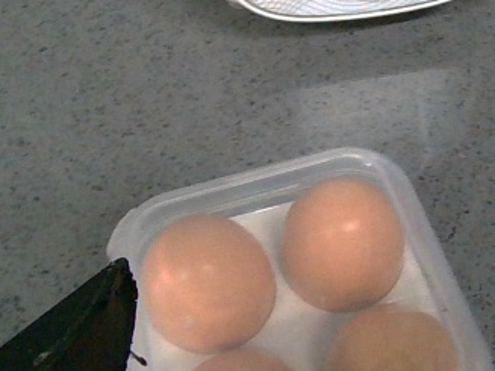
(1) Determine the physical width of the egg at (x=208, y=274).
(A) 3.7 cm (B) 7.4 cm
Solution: (A) 3.7 cm
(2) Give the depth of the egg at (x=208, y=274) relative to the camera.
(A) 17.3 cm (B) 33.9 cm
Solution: (A) 17.3 cm
